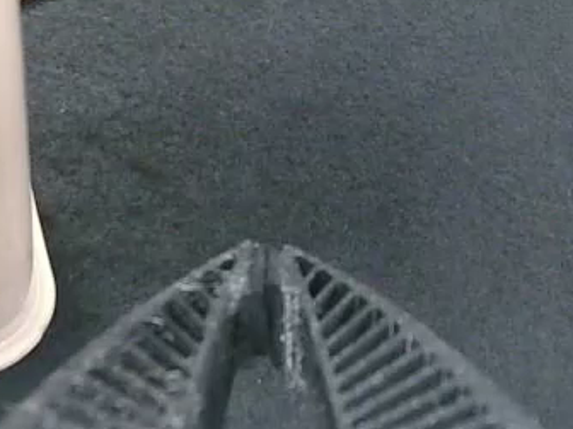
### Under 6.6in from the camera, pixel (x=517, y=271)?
no

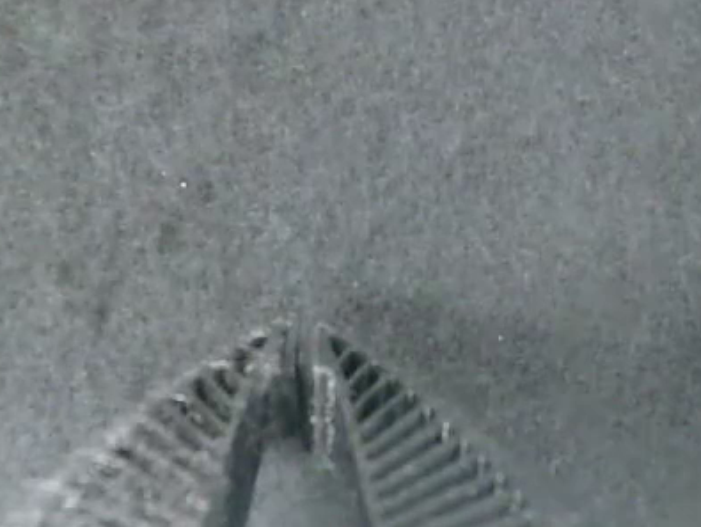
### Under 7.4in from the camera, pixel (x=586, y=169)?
yes

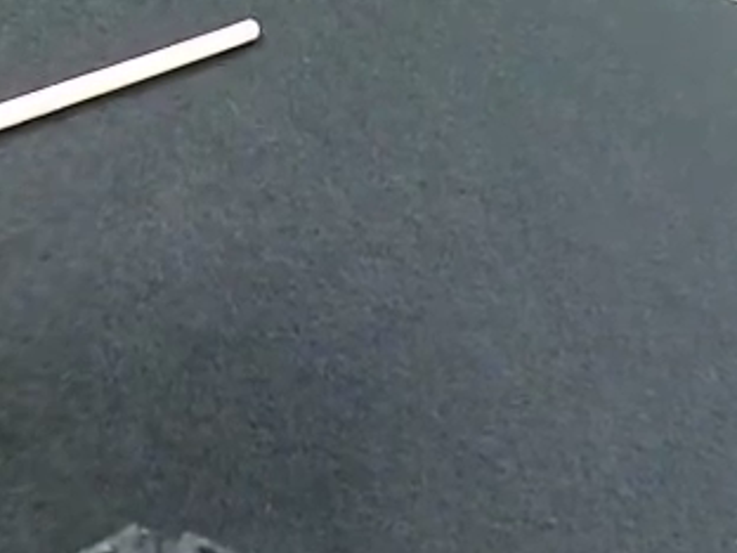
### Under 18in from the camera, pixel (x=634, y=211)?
yes

